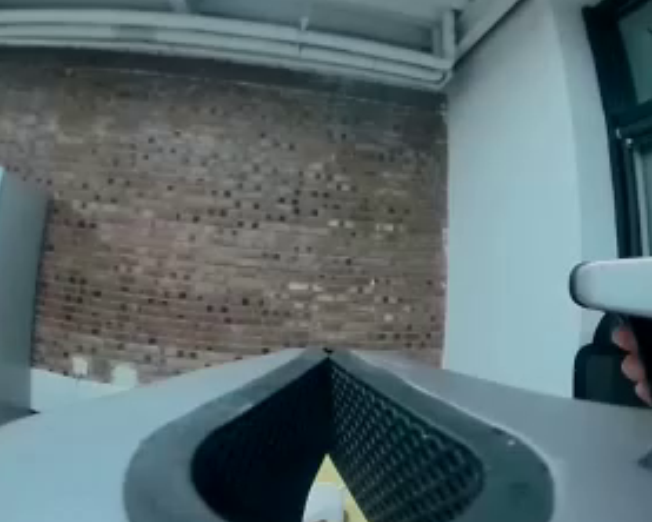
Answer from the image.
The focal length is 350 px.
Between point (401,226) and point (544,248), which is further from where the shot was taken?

point (401,226)

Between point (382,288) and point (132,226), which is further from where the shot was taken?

point (382,288)

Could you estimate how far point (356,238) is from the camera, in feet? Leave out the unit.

7.3

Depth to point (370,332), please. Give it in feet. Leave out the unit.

7.4

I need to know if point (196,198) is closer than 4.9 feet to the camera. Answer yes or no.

No.

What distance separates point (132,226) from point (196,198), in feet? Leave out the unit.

1.4

